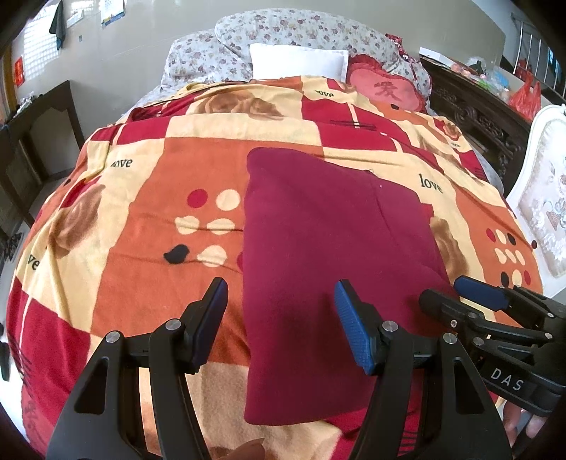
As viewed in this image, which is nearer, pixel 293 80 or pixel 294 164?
pixel 294 164

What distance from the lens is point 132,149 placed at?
0.30 m

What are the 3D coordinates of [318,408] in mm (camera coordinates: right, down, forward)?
(24, 115, 106)

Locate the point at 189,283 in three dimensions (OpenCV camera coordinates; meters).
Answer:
(-0.090, 0.052, 0.200)

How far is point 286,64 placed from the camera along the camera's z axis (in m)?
0.67

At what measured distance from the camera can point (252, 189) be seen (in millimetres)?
211

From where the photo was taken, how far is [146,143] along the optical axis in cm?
30.7

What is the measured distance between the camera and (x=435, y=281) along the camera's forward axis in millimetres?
148

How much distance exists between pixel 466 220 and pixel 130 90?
1.69 metres

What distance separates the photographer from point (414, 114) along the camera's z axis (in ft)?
1.89

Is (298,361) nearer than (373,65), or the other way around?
(298,361)

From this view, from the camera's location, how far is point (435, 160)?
0.35 meters

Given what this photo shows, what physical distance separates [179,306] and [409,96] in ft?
3.55

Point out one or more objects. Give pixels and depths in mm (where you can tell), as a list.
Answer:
- red heart cushion (386,90): 710 mm
- patterned bed blanket (149,197): 254 mm
- white chair (541,212)
- dark red garment (317,255): 166 mm

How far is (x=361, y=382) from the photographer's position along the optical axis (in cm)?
11.2

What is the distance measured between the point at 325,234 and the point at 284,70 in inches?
31.31

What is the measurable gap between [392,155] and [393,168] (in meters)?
0.03

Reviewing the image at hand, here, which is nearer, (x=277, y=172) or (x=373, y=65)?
(x=277, y=172)
